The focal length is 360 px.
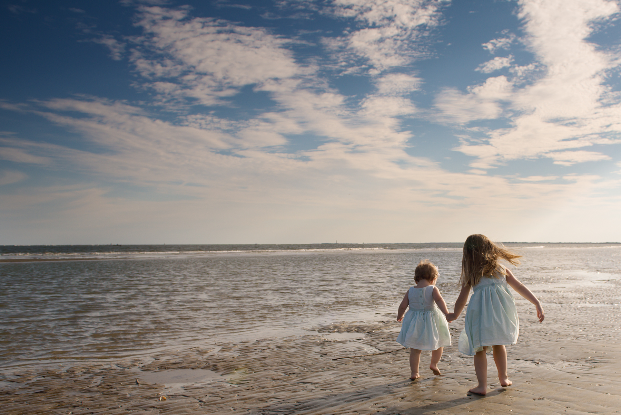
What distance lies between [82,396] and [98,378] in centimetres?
70

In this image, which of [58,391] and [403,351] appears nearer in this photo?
[58,391]

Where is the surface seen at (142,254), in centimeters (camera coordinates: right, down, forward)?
(-2399, 669, 5203)

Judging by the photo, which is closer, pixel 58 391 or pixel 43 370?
pixel 58 391

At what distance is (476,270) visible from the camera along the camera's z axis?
14.3 feet

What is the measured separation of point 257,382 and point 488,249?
11.1 ft

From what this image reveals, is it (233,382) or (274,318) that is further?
(274,318)

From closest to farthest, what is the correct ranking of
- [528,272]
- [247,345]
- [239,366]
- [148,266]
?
[239,366], [247,345], [528,272], [148,266]

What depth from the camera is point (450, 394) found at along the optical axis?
4.11m

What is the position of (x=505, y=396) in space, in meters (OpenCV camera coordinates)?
(2.13, 2.06, 3.97)

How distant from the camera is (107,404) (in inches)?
169

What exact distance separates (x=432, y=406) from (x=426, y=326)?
3.73 ft

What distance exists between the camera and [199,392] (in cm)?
459

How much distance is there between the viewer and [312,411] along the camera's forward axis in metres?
3.83

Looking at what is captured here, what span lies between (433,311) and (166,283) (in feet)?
45.8

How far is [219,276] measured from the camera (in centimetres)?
1939

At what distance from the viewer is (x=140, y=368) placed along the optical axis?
571 centimetres

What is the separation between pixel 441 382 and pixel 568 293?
10.5m

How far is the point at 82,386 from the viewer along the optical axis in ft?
16.3

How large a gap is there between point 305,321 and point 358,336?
75.3 inches

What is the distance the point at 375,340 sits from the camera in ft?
22.6

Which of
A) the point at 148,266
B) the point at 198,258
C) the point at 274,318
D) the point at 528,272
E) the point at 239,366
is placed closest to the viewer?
the point at 239,366

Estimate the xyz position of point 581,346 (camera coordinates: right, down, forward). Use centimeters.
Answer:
(447, 229, 602)
